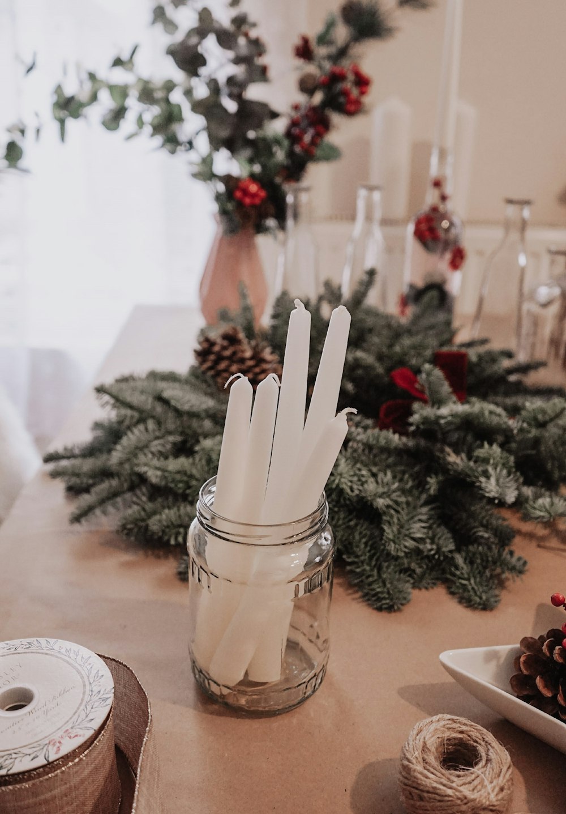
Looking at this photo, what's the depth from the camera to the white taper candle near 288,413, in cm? 66.0
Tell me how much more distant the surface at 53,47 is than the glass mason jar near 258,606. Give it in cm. 117.2
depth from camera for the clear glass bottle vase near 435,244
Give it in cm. 142.9
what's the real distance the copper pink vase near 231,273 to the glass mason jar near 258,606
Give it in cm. 74.3
